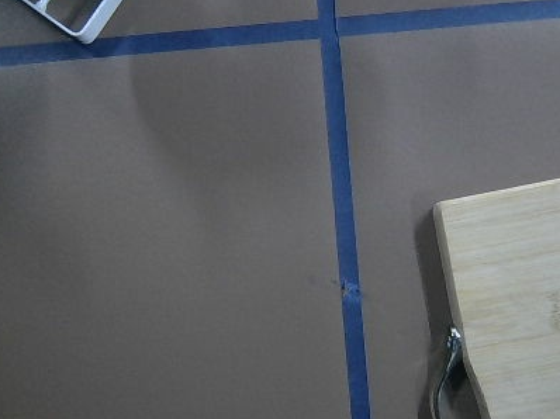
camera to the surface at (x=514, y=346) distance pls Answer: approximately 0.304 m
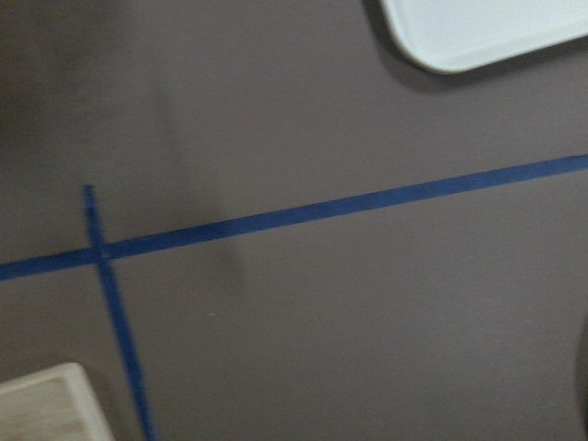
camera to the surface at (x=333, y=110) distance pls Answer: approximately 0.266 m
